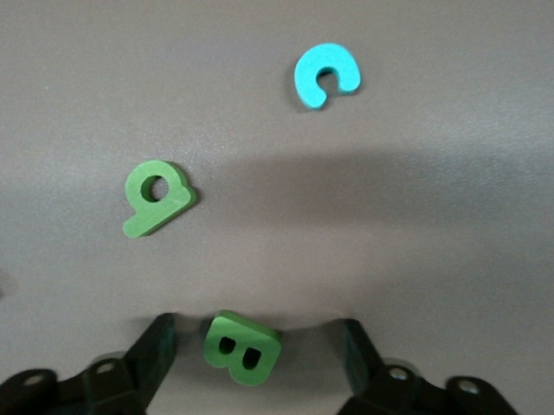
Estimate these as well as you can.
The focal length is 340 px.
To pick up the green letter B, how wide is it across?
3.0 cm

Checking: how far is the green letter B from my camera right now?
14.4 cm

